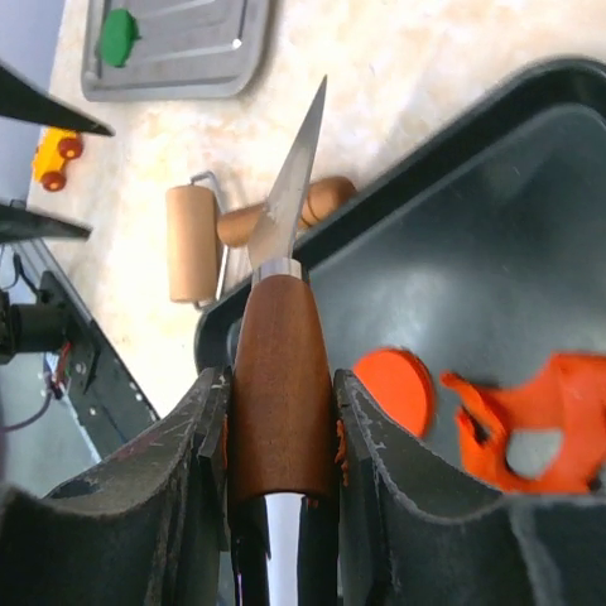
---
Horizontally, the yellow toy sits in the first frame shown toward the left.
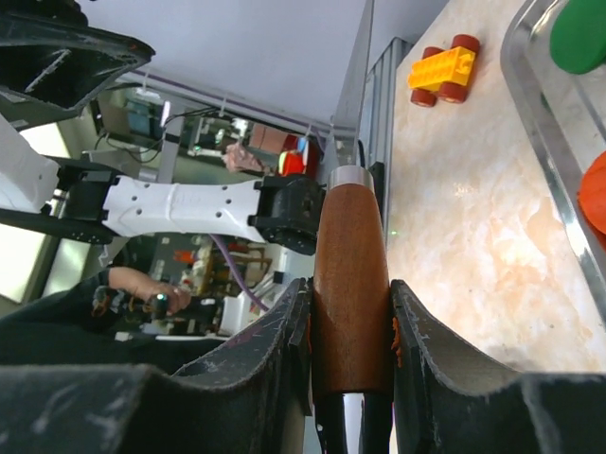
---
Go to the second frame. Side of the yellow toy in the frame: right.
